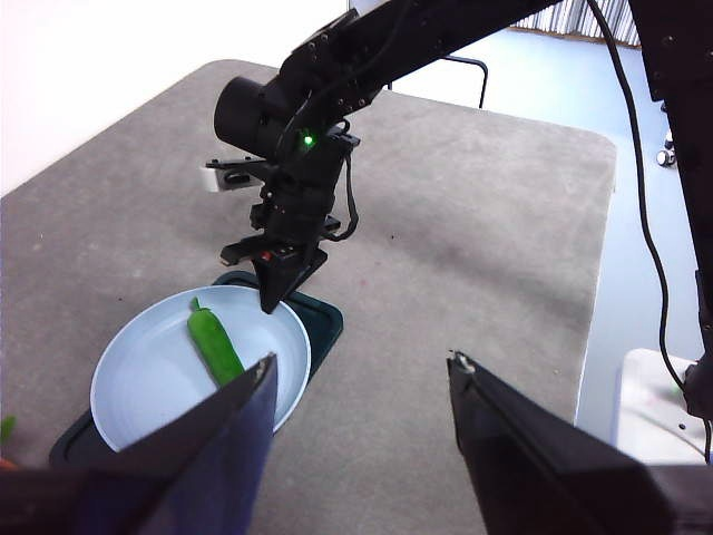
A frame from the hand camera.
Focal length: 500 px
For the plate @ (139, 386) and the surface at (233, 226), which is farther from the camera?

The surface at (233, 226).

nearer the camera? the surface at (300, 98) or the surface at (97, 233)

The surface at (300, 98).

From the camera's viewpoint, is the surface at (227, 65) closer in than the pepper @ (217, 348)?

No.

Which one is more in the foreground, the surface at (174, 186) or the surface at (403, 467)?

The surface at (403, 467).

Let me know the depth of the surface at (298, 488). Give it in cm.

42.7 cm.

